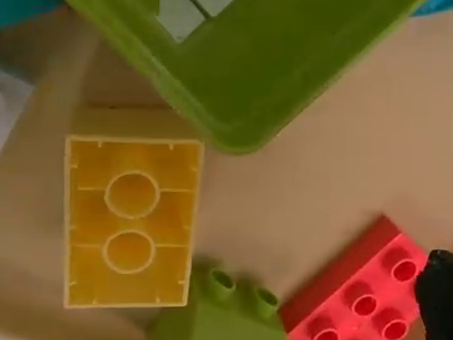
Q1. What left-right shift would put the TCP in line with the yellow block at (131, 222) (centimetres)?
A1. Left: 1.3cm.

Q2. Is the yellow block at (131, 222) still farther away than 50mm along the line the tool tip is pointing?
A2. No.

